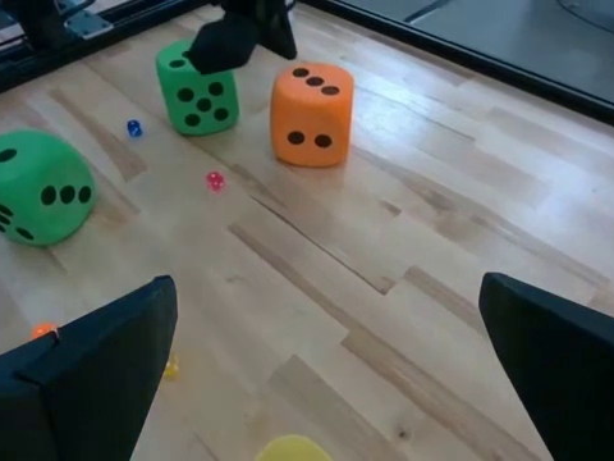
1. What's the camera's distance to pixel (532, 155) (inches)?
18.0
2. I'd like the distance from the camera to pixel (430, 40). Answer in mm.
595
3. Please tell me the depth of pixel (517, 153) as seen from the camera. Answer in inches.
18.1
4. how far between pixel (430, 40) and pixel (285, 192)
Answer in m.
0.347
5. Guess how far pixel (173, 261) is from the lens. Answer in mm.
380
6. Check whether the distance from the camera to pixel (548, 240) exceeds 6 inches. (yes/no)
Yes
